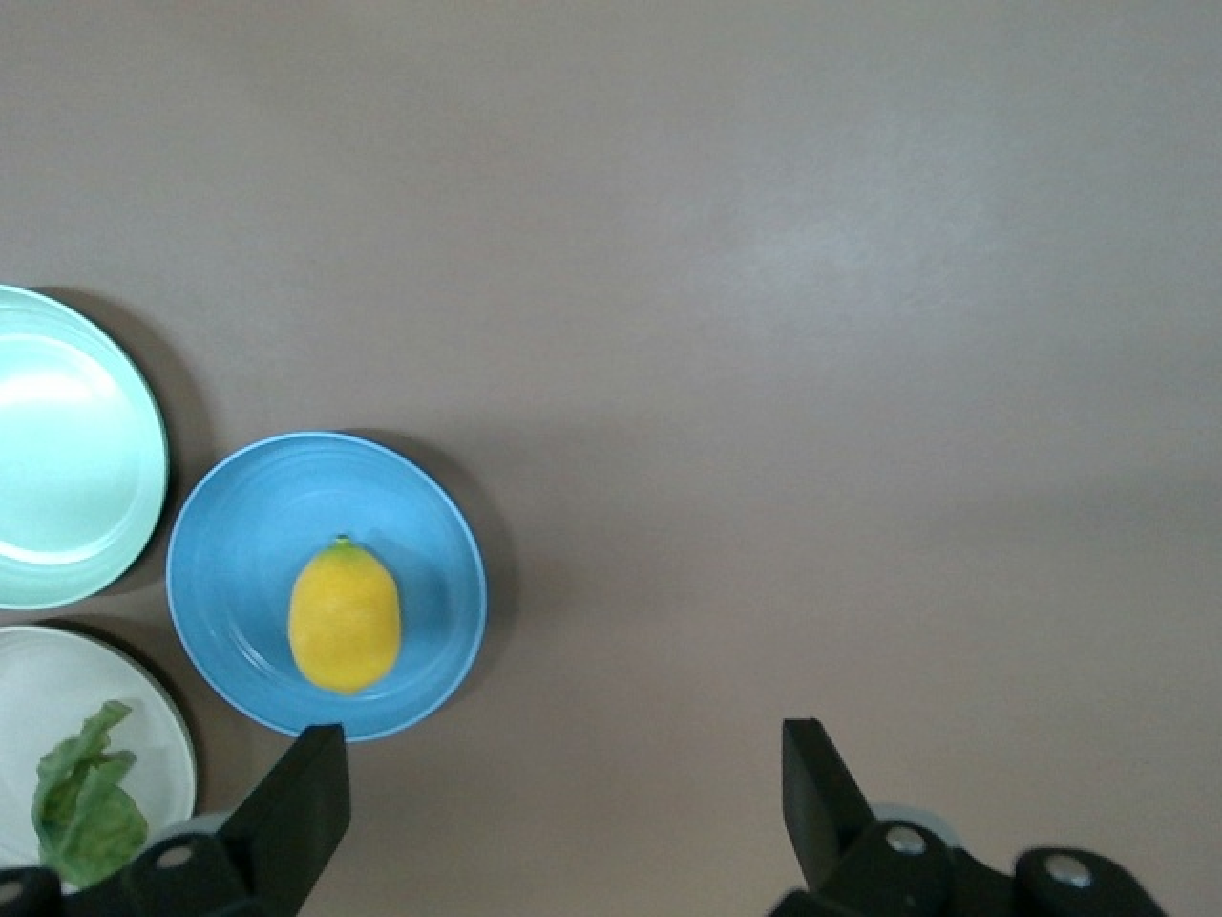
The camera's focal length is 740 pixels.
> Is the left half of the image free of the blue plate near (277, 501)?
No
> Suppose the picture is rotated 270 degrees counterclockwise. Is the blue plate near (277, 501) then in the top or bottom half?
Top
